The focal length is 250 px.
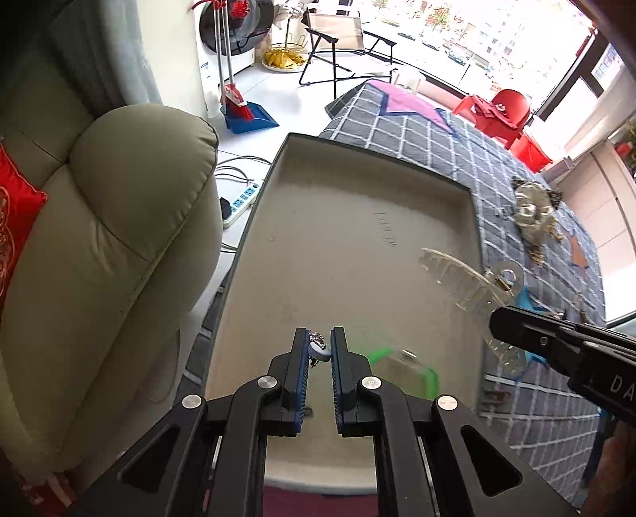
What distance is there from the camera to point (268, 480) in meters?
0.12

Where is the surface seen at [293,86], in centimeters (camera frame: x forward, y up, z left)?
(122.6, 116.9, 17.3)

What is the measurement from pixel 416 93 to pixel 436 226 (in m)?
1.86

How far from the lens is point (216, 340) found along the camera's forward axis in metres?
0.15

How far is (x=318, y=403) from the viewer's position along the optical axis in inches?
6.48

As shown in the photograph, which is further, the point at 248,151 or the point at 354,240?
the point at 248,151

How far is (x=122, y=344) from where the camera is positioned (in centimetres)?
34.4

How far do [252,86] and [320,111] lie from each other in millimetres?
526

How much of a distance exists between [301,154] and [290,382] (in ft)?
0.72

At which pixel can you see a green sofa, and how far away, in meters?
(119, 219), 0.270 meters

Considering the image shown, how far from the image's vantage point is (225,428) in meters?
0.06

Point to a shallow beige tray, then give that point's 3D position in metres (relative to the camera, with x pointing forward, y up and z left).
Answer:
(338, 247), at (0.213, 0.021, -0.016)

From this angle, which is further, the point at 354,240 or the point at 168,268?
the point at 168,268

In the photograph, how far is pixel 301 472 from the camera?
136 mm

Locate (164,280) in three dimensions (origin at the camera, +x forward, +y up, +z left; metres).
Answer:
(0.417, -0.018, 0.310)

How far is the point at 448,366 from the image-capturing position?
0.19m

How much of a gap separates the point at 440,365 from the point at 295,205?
0.646 feet

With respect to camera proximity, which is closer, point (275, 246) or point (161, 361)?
point (275, 246)

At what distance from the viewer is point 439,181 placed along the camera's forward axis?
23.3cm
